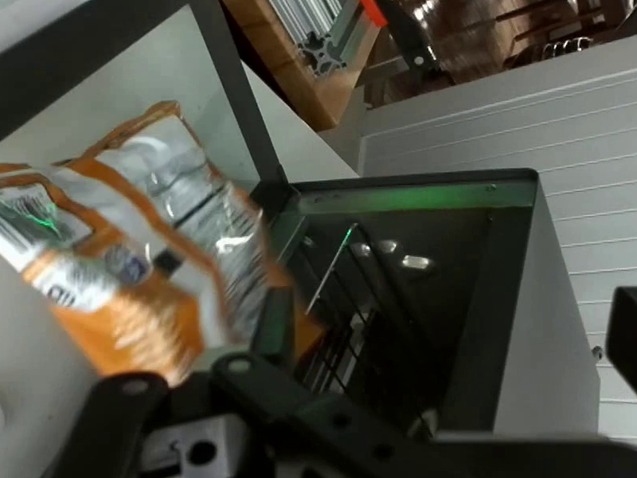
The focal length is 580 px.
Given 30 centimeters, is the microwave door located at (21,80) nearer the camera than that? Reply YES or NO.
YES
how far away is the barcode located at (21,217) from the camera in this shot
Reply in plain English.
21.1 centimeters, roughly.
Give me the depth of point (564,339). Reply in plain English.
I'd say 36.5 centimeters.
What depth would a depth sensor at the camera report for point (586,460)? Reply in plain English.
I'd say 9.0 centimeters.
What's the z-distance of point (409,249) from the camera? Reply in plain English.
It's roughly 40.6 centimeters from the lens.
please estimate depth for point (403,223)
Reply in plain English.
It's 39.4 centimeters away.
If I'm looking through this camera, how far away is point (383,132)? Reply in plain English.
About 225.4 centimeters from the camera.
